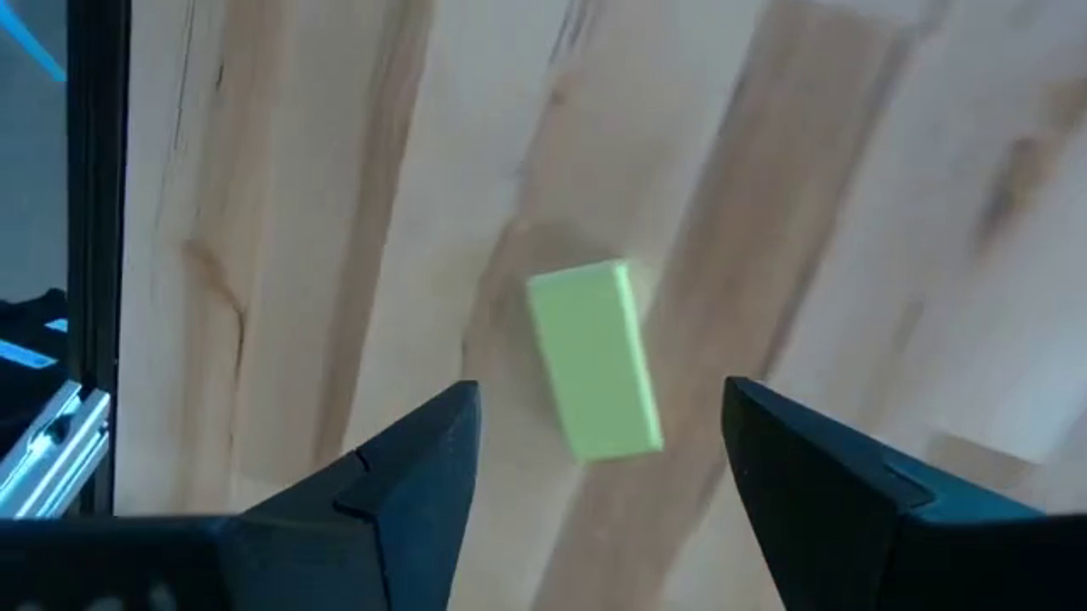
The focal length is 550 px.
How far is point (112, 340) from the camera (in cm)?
20.5
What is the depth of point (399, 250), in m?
0.180
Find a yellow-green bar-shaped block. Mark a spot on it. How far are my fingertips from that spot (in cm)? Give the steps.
Where the fingertips would meet: pixel (606, 402), depth ≈ 10.9 cm
Yellow-green bar-shaped block: pixel (593, 358), depth ≈ 18.1 cm
Ahead = object depth - fingertip depth = 18.1 - 10.9 = 7.2 cm
Right of the fingertips ≈ 0.3 cm
Down from the fingertips ≈ -0.2 cm
Total distance = √(ahead² + right² + down²) = √(7.2² + 0.3² + (-0.2)²) = 7.2 cm
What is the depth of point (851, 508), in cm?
6.7
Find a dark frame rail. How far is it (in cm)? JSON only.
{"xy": [94, 255], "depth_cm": 19.6}
